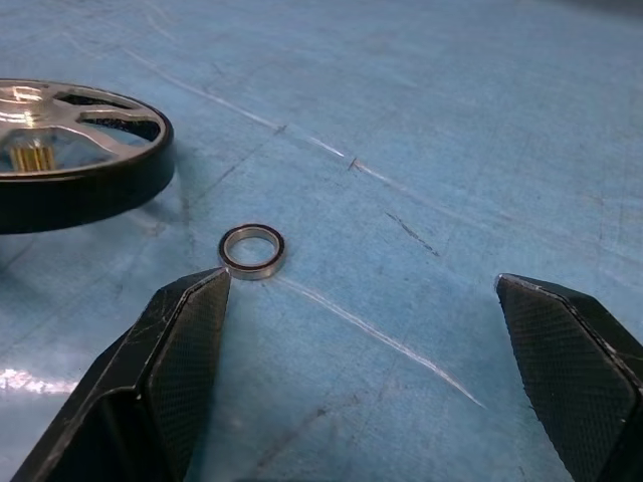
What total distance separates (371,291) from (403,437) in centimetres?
4.1

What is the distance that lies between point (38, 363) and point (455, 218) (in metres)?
0.132

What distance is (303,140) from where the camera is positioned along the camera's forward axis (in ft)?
0.547

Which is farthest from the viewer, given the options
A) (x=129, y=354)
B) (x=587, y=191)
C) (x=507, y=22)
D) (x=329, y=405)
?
(x=507, y=22)

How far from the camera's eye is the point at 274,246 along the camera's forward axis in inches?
4.95

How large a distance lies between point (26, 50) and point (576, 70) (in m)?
0.302

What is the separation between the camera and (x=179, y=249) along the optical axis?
12.4 cm

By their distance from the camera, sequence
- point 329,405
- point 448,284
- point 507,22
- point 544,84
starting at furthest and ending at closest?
point 507,22 → point 544,84 → point 448,284 → point 329,405

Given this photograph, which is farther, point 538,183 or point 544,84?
point 544,84

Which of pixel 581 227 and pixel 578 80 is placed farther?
pixel 578 80

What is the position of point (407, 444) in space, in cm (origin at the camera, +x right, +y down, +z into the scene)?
(2.1, 4.6, 8.9)

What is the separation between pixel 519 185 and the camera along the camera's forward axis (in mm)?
154

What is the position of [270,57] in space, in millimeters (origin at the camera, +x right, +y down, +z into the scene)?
(-25, -101, 215)

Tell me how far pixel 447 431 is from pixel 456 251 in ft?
0.191

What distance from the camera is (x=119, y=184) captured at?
109mm

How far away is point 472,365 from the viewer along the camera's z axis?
0.338ft

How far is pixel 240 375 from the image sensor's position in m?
0.098

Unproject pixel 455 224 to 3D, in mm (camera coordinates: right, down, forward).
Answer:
(49, -6, 138)

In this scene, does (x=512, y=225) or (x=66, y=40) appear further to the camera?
(x=66, y=40)

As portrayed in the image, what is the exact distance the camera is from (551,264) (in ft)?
0.419

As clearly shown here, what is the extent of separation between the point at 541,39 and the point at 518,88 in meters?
0.077

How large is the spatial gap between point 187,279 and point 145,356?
0.087 ft

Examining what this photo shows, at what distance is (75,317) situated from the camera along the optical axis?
10.6 cm
